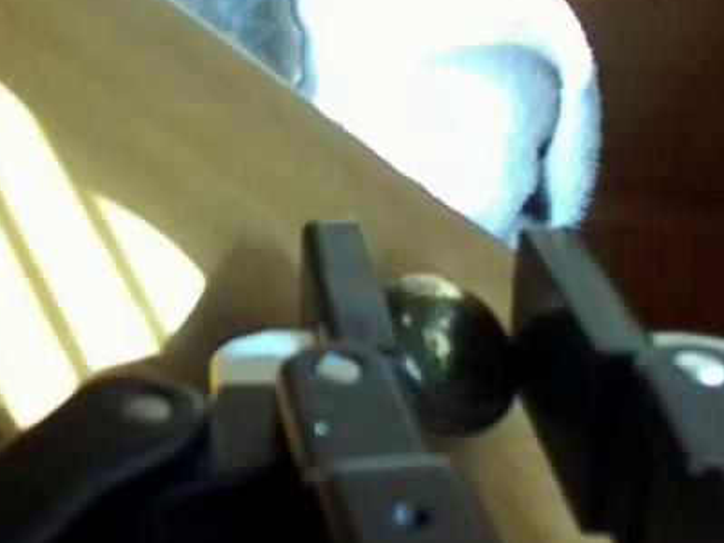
- the round dark knob at pixel x=452, y=355 camera distance: 16.4 centimetres
- the surface at x=360, y=511 distance to camera: 10.1 centimetres
- the surface at x=550, y=135 depth estimate: 36.7 centimetres
